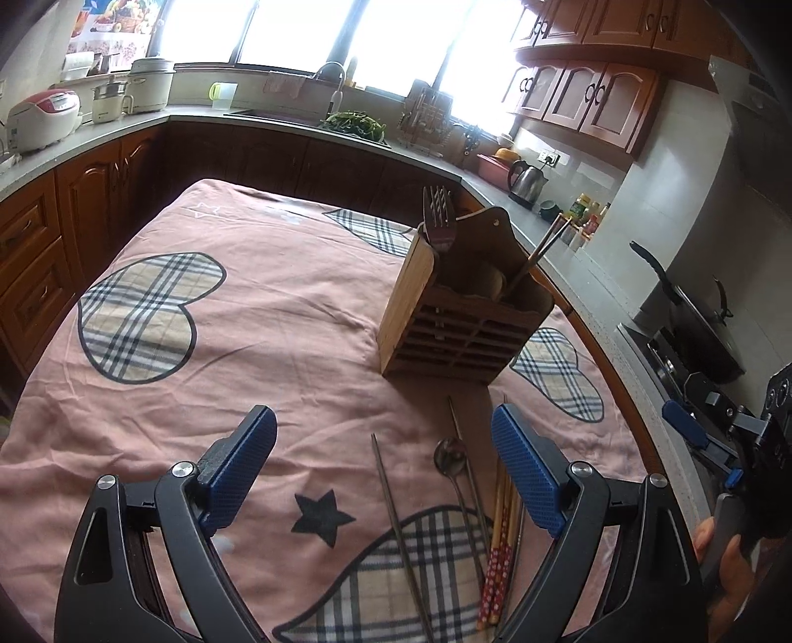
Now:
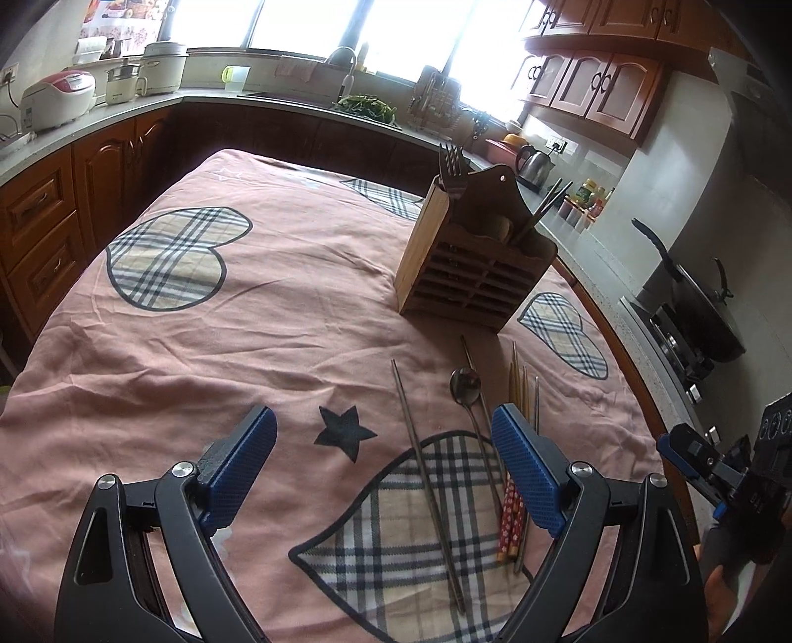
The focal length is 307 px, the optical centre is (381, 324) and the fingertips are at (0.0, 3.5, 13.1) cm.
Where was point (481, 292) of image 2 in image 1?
[470, 350]
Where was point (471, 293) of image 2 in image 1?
[459, 352]
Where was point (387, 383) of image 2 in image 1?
[367, 462]
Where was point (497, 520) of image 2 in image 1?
[479, 590]
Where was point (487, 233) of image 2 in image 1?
[477, 292]
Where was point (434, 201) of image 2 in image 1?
[418, 256]
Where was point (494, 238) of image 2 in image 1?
[485, 296]
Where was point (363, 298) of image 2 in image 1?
[342, 361]
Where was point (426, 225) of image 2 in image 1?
[410, 284]
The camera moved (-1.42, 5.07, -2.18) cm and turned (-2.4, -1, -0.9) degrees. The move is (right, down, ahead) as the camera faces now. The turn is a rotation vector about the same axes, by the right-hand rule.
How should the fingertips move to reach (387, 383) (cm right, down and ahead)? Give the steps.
Match in image 1: (367, 462)
Lens distortion: too large to triangulate
Estimated depth ≈ 25.5 cm
Right of the camera = (x - centre x) · depth / focal length = (387 - 381) · 25.5 / 307 = 0.5 cm
Down from the camera = (y - centre y) · depth / focal length = (383 - 324) · 25.5 / 307 = 4.9 cm
Offset = (right, down, depth) - fingertips = (0.5, 4.9, 25.5) - (0.0, 3.5, 13.1) = (0.5, 1.4, 12.4) cm
Between the fingers? no
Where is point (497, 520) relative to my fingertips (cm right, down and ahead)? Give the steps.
Match in image 1: (479, 590)
Lens distortion: too large to triangulate
Estimated depth ≈ 19.4 cm
Right of the camera ≈ 9.2 cm
Down from the camera ≈ 15.6 cm
Offset = (right, down, depth) - fingertips = (9.2, 15.6, 19.4) - (0.0, 3.5, 13.1) = (9.2, 12.1, 6.3) cm
Between the fingers? no
